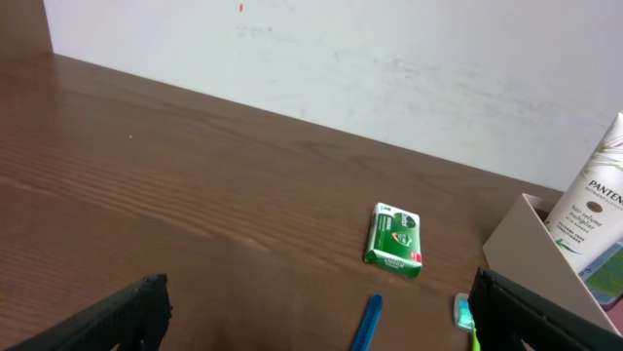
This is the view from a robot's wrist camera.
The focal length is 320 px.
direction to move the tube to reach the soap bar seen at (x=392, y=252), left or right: left
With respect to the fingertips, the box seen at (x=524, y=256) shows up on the right side of the frame.
